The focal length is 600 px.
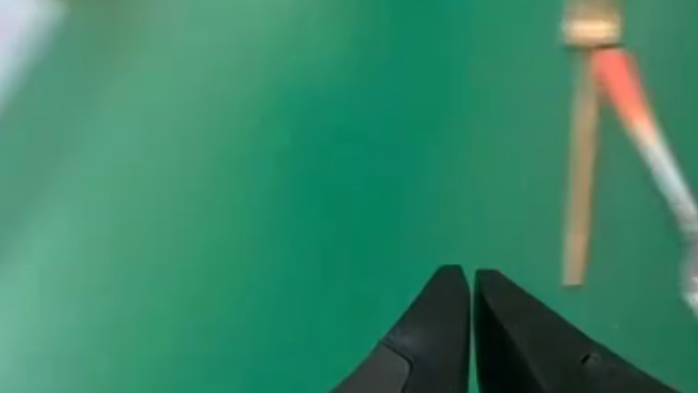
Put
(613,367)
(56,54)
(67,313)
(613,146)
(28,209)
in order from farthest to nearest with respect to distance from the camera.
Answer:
(56,54) > (28,209) > (67,313) > (613,146) > (613,367)

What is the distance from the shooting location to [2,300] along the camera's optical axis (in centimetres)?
34.2

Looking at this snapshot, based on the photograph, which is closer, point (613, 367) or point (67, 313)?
point (613, 367)

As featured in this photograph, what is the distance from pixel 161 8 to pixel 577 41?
0.942ft

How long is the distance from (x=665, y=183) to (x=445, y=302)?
21.4cm

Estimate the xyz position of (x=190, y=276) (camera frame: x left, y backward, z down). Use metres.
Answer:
(0.078, -0.313, 0.040)

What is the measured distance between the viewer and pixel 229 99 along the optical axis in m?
0.370

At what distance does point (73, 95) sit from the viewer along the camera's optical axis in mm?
415

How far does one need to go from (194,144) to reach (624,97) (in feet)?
0.778

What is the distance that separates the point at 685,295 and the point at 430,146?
138 millimetres

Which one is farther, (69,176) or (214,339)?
(69,176)

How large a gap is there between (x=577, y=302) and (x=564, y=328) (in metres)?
0.183

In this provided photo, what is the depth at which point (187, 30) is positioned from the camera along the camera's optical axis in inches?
16.38

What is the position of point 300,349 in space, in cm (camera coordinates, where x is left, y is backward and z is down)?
(2.1, -27.4, 6.8)

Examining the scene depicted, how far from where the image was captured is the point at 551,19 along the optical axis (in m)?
0.328

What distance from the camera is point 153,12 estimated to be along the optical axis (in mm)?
437

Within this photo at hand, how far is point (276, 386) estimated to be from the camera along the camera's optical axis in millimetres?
269

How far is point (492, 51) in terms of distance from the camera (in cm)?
32.9

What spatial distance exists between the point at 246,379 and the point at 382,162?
0.402 ft

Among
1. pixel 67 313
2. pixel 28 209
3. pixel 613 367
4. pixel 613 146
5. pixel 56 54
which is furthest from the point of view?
pixel 56 54

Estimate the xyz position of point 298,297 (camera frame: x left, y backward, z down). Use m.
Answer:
(0.023, -0.288, 0.047)

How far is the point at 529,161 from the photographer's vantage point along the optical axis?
11.29 inches

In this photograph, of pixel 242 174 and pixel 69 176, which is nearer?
pixel 242 174
